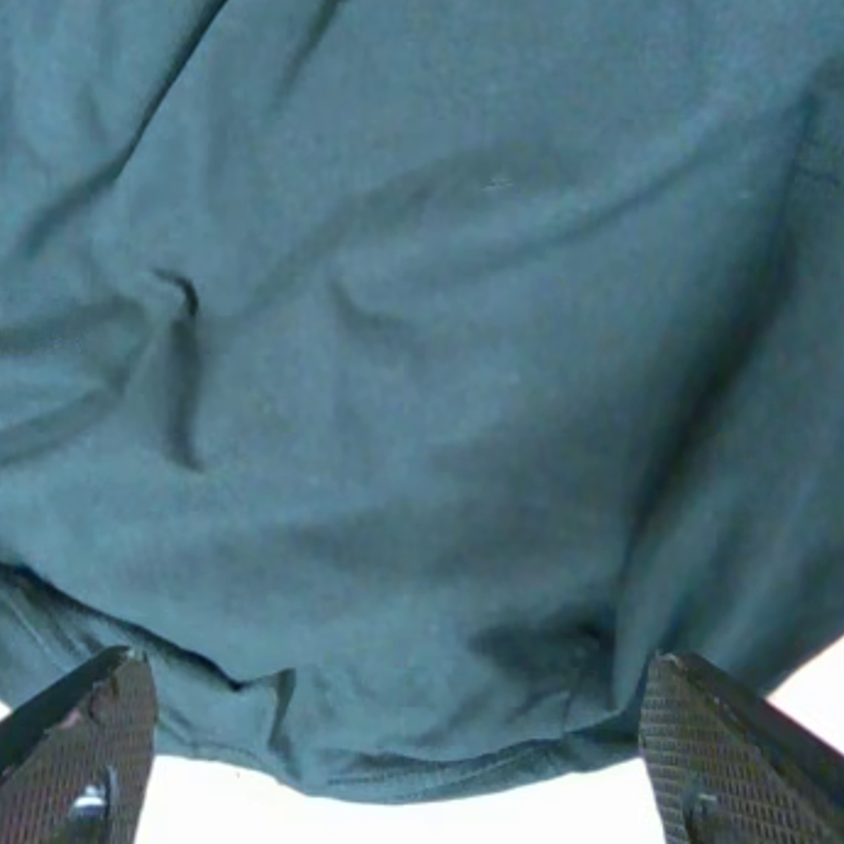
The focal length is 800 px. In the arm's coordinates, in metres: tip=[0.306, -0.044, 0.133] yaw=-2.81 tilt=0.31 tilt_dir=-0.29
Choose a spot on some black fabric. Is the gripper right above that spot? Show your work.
Black fabric: at (399, 338)
Spot straight below the gripper: (520, 405)
Offset right in the image ≈ -0.036 m
Offset up in the image ≈ 0.018 m
Image right, in the arm's axes = (cos(yaw), sin(yaw)) = (cos(-2.81), sin(-2.81)) = (-0.946, -0.326)
Image up, in the arm's axes = (-sin(yaw), cos(yaw)) = (0.326, -0.946)
Move = offset right · image right + offset up · image up = -0.036 · (-0.946, -0.326) + 0.018 · (0.326, -0.946) = (0.040, -0.005) m
Target = tip + move = (0.306, -0.044) + (0.040, -0.005) = (0.346, -0.049) m
Length of the move = √(0.040² + (-0.005)²) = 0.040 m
Lined up (within 0.02 m)? 0.040 ≥ 0.02, so no
